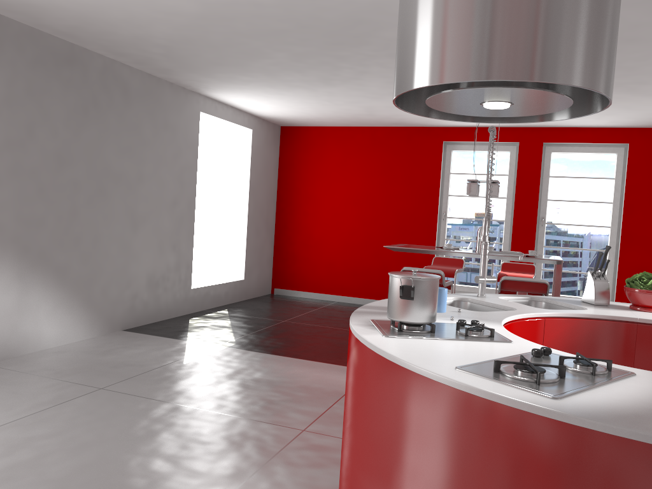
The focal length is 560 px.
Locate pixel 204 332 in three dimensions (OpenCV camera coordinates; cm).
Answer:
(-124, 90, 578)

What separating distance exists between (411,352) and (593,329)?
4.82 feet

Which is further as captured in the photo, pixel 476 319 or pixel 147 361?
pixel 147 361

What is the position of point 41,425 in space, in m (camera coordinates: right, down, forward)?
(-1.61, 1.02, 3.18)

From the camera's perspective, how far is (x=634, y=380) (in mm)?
1544

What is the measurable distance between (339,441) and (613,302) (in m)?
1.76

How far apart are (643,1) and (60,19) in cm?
390

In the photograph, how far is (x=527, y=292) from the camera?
4907 millimetres

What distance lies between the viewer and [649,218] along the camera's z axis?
698cm

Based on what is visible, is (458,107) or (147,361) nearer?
(458,107)

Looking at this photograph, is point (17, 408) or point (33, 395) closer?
point (17, 408)

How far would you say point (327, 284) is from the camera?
8495mm

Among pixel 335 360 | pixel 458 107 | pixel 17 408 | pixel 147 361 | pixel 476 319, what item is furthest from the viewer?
pixel 335 360

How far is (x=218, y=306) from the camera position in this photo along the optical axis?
7.37 metres

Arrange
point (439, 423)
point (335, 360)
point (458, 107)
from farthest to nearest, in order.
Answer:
point (335, 360)
point (458, 107)
point (439, 423)

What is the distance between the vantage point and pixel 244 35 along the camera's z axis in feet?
14.1

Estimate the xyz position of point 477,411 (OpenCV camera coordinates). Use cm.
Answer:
(37, 41, 138)

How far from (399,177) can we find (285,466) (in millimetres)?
5747

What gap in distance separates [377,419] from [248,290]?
6493 mm

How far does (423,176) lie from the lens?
7.94 metres

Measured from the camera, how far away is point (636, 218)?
7032 mm

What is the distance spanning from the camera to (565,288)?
24.5 ft

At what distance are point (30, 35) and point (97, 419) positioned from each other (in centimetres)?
302
